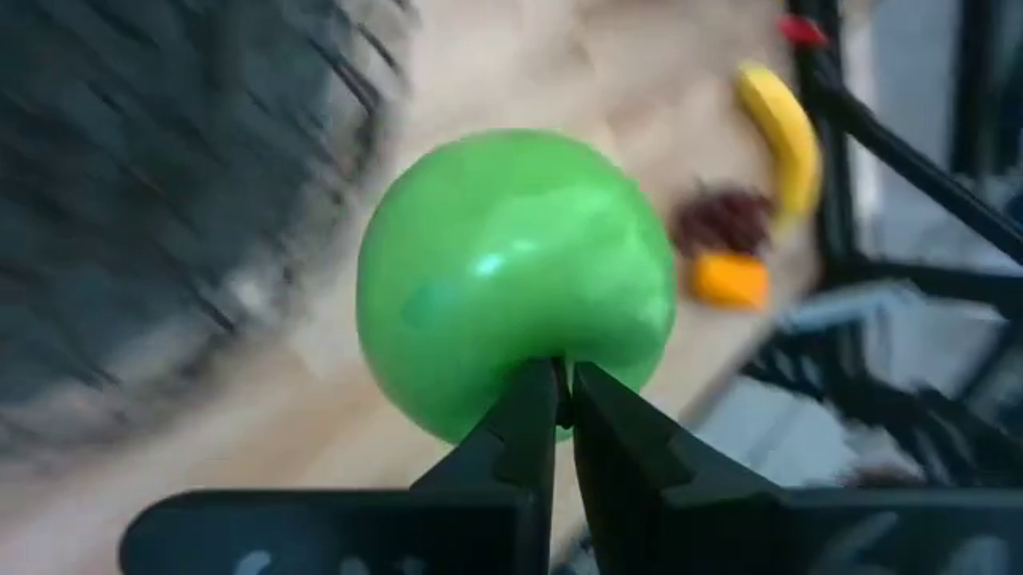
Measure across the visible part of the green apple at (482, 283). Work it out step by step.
True span ~ 7.2 cm
Edge pixels: (357, 319), (664, 231)
Span in the image = sqrt((664 - 357)**2 + (319 - 231)**2) = 319 px
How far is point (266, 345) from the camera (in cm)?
29.6
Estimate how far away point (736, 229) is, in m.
0.504
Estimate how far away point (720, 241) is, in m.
0.507
